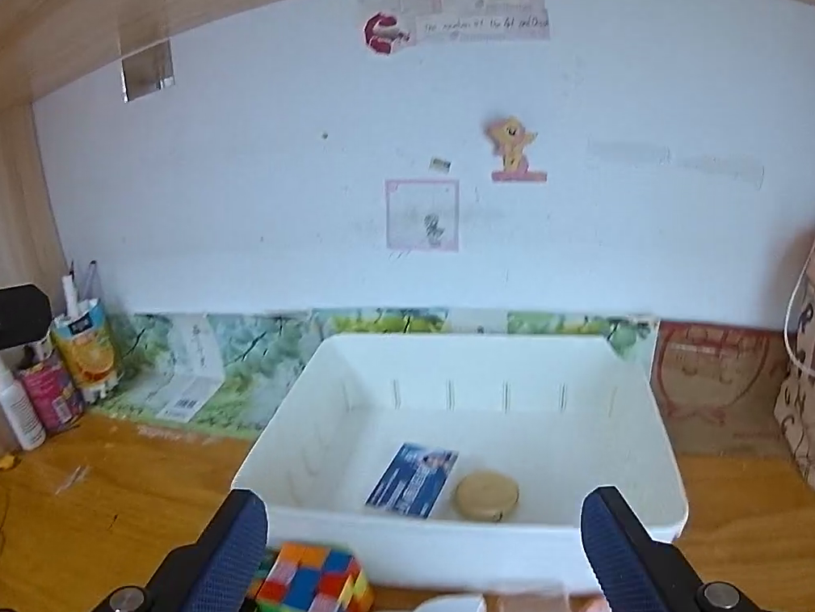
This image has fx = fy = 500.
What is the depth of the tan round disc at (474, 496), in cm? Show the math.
Actual span ≈ 5.6 cm
Opposite edges: (451, 496), (519, 496)
Apparent span = 519 − 451 = 68 px
Distance from the camera = focal length × actual span / apparent span = 500 × 5.6 / 68 = 41.2 cm
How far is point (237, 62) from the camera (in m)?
0.41
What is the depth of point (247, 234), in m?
0.51
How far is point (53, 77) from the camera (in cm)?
42.3
